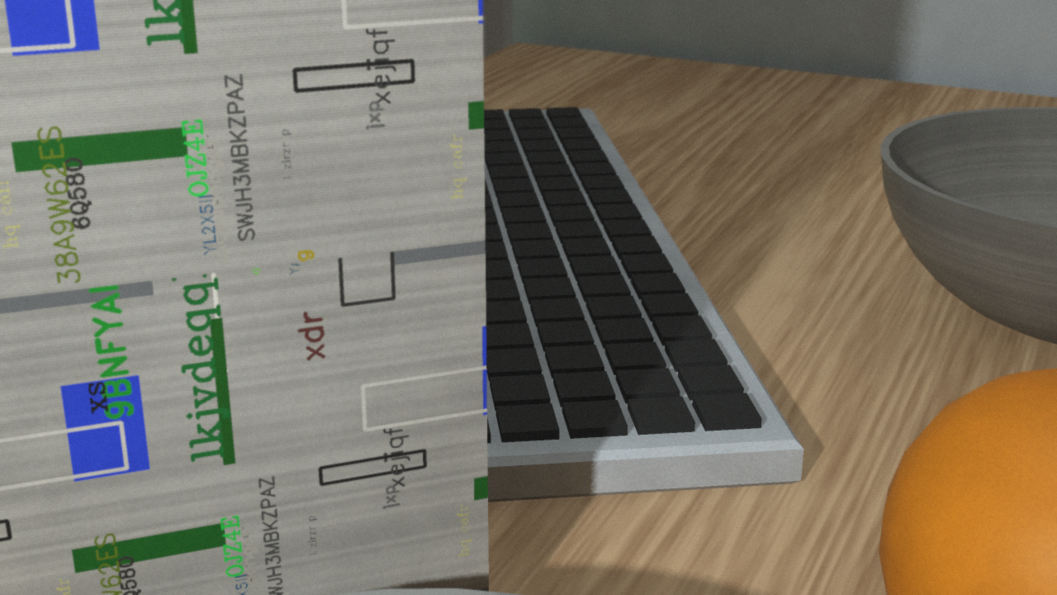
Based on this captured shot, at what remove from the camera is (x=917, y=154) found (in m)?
0.523

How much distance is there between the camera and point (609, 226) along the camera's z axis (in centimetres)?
52.7

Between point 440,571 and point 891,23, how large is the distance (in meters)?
0.612

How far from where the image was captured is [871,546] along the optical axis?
35.3 centimetres

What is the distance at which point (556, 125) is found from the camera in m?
0.661

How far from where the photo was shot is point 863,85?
80.5cm

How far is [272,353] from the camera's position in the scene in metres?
0.271

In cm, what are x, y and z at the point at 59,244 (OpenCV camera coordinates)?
(-8.5, -1.0, 24.9)

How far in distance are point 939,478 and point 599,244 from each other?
9.91 inches

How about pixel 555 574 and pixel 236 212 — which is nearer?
pixel 236 212

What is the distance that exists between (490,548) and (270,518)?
0.083 m

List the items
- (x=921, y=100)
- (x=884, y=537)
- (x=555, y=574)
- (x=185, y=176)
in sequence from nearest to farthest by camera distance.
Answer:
(x=185, y=176) → (x=884, y=537) → (x=555, y=574) → (x=921, y=100)

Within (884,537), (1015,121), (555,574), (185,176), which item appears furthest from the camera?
(1015,121)

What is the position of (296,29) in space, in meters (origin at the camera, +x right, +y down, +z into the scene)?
(-0.042, -0.049, 0.249)

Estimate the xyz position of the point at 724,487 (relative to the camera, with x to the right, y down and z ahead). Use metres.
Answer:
(0.054, 0.053, 0.380)

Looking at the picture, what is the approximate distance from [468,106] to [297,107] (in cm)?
3.3

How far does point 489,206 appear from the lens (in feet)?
1.803

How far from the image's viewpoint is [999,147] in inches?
21.33

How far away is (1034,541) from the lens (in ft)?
0.824

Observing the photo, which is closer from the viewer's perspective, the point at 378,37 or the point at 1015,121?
the point at 378,37

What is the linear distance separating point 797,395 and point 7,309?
0.258 meters

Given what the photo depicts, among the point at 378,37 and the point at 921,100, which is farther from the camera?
the point at 921,100

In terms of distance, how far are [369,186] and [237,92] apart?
1.24 inches
